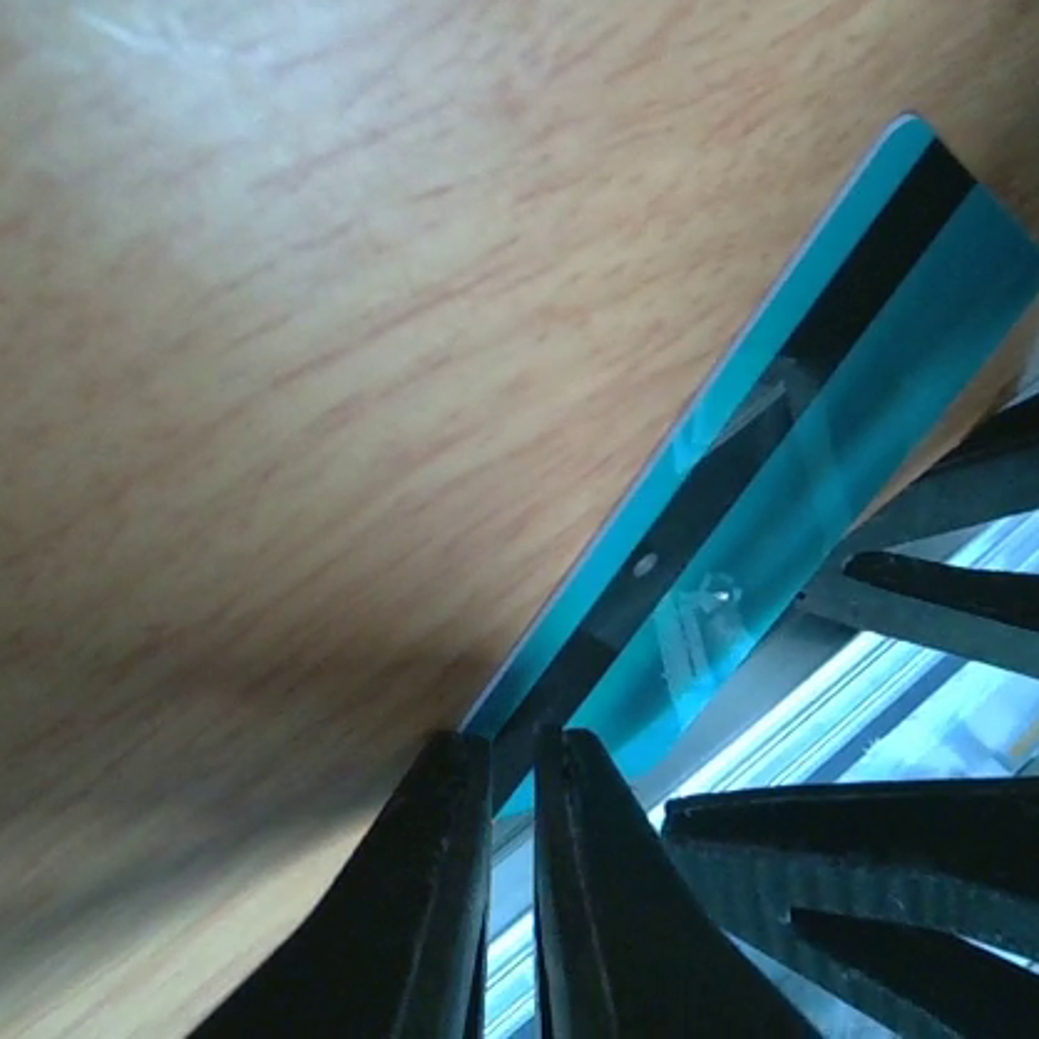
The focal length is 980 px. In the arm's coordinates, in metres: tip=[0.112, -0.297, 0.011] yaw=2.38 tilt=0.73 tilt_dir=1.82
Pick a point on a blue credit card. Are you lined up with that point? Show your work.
Blue credit card: pixel (913, 279)
Spot straight below the gripper: (483, 744)
Error right in the image ≈ 0.050 m
Error up in the image ≈ 0.036 m
Image right, in the arm's axes = (cos(yaw), sin(yaw)) = (cos(2.38), sin(2.38)) = (-0.724, 0.690)
Image up, in the arm's axes = (-sin(yaw), cos(yaw)) = (-0.690, -0.724)
Move = error right × image right + error up × image up = 0.050 × (-0.724, 0.690) + 0.036 × (-0.690, -0.724) = (-0.061, 0.008) m
Goal = tip + move = (0.112, -0.297) + (-0.061, 0.008) = (0.051, -0.289) m
Length of the move = √((-0.061)² + 0.008²) = 0.062 m
Lined up (within 0.02 m)? 0.062 ≥ 0.02, so no
